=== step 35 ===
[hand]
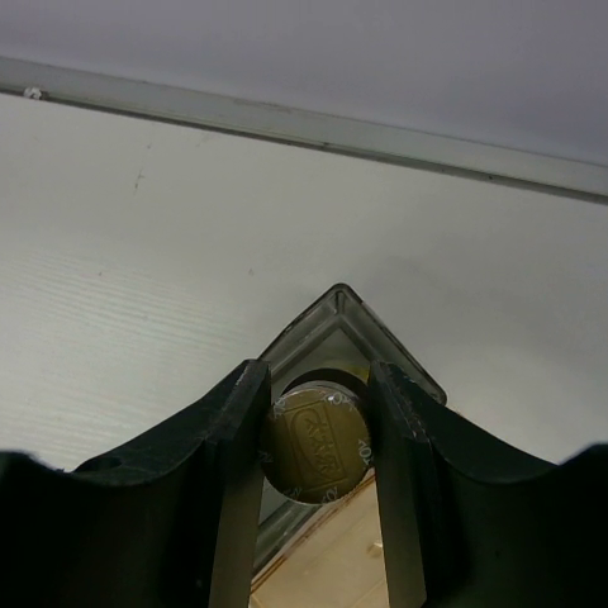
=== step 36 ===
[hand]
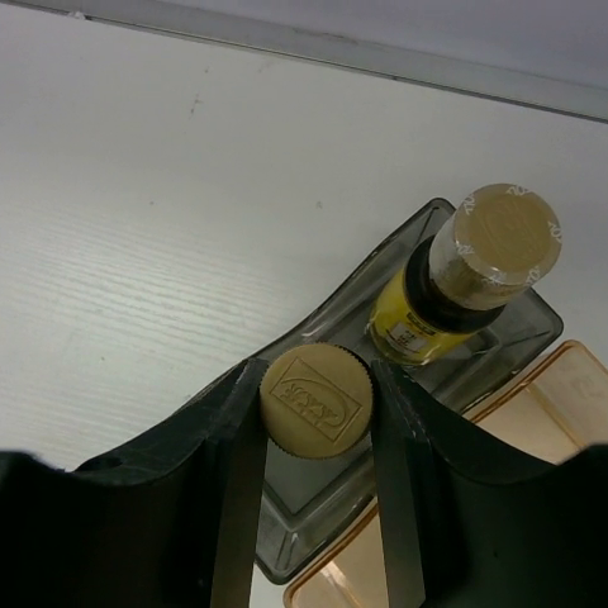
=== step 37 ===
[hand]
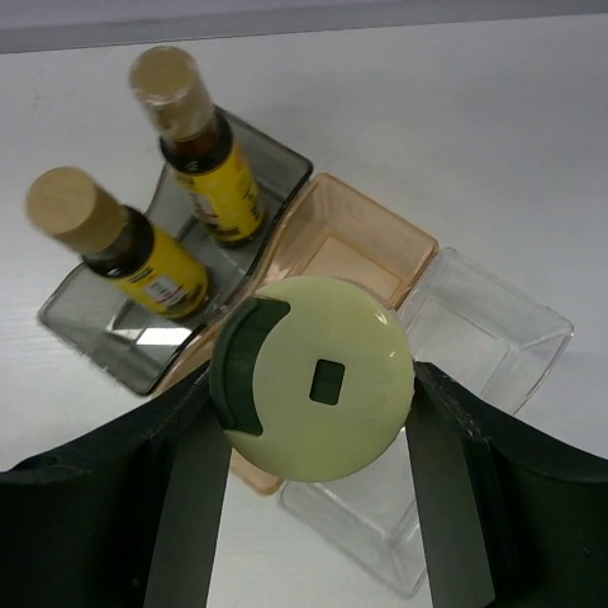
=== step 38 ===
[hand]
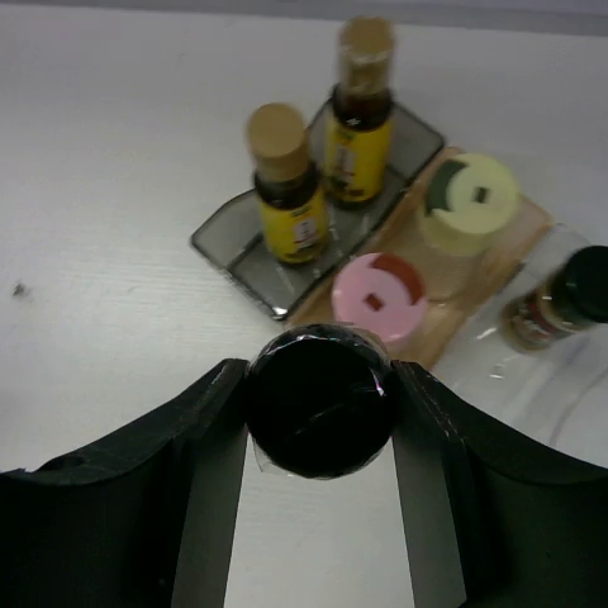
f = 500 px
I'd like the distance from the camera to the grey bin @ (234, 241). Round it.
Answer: It's 35 centimetres away.
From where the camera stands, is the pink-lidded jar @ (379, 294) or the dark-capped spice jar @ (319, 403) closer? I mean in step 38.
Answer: The dark-capped spice jar is in front.
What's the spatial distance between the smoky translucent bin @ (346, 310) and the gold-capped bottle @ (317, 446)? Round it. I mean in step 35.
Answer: It's about 14 centimetres.
